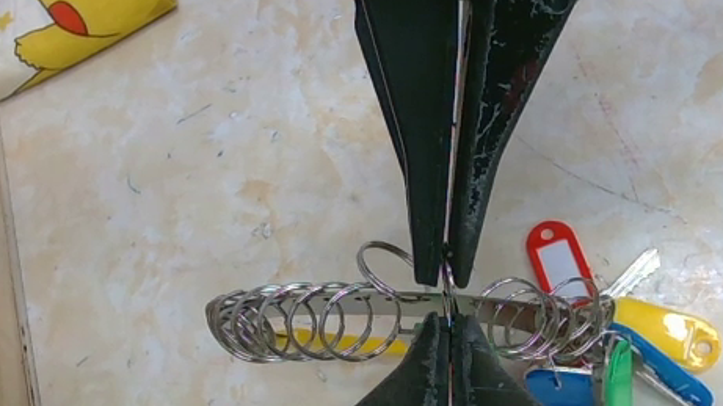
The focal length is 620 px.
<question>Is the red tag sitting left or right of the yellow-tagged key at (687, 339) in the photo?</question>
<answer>left</answer>
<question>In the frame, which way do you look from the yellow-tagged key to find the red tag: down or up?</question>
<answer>up</answer>
